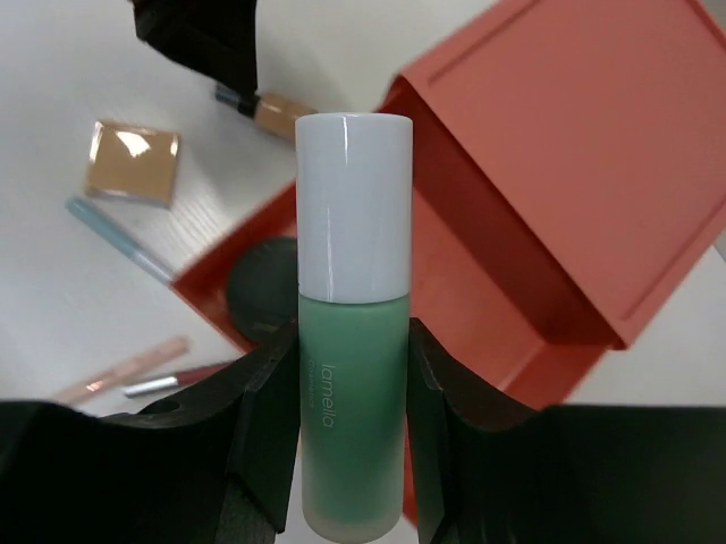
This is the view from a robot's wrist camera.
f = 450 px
The estimated distance from the black compact located at (263, 289) to the mint tube located at (352, 272) is 5.7 inches.
The estimated distance from the coral drawer box located at (567, 147) to the surface at (154, 45) is 9.2 inches.
The estimated distance from the surface at (469, 56) to the surface at (79, 155) is 13.3 inches.
The estimated distance from the surface at (60, 196) to the surface at (708, 377) is 27.4 inches.
The estimated distance from the surface at (344, 367) to the surface at (488, 224) is 7.3 inches.
The range from the camera to the surface at (469, 56) is 9.2 inches.
